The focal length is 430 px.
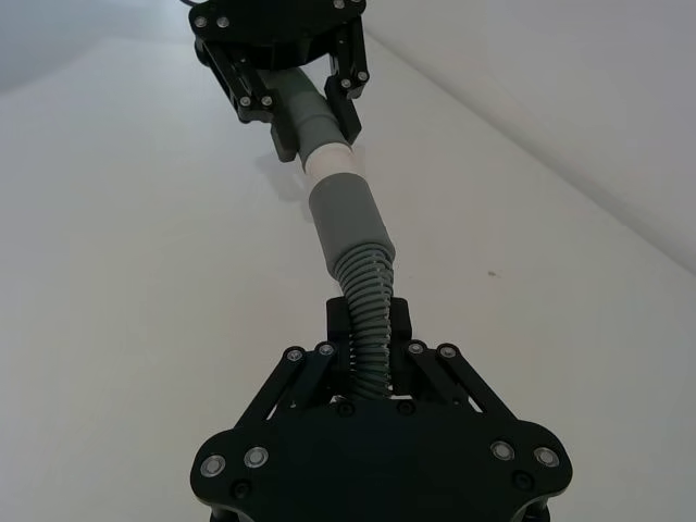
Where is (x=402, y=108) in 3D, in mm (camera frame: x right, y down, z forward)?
(59, -172, 480)

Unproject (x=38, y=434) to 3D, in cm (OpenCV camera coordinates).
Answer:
(-16.6, 9.3, 22.6)

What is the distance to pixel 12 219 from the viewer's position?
1.027 feet

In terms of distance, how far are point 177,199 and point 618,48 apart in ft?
1.315

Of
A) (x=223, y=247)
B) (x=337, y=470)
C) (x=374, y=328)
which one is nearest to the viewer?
(x=337, y=470)

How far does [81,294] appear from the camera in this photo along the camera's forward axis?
280 millimetres

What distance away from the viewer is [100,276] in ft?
0.952

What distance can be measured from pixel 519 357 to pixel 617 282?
0.427ft

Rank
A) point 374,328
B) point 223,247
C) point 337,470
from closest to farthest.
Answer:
point 337,470 < point 374,328 < point 223,247

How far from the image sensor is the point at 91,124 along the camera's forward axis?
386mm

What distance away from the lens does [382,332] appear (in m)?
0.157

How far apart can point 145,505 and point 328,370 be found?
0.466 feet

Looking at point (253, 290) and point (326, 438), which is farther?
point (253, 290)

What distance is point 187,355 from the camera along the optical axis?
26.1 centimetres

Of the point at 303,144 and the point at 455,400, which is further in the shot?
the point at 303,144

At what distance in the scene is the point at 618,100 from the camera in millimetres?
389

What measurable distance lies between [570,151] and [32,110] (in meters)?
0.527

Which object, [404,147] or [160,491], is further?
[404,147]

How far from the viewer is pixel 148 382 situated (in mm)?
249

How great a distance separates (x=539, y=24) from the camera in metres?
0.419

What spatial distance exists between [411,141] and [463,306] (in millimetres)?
203

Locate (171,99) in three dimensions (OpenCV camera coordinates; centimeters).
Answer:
(-17.8, -16.1, 42.2)

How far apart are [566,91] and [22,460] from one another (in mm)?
514
